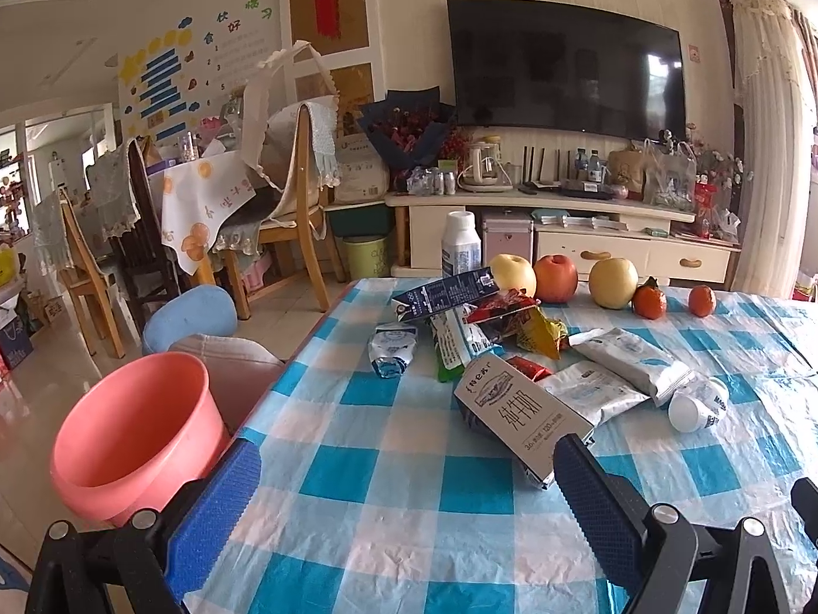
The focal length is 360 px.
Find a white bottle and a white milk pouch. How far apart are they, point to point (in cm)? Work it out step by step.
White bottle: pixel (461, 248), depth ≈ 46.8 cm
White milk pouch: pixel (650, 367), depth ≈ 33.4 cm
Gap in the image plane ≈ 24.8 cm
Depth gap = 46.8 − 33.4 = 13.4 cm
Total distance = √(gap in the image plane² + depth gap²) = √(24.8² + 13.4²) = 28.2 cm
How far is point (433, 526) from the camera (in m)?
0.241
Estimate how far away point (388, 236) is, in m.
1.627
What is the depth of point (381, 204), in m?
1.523
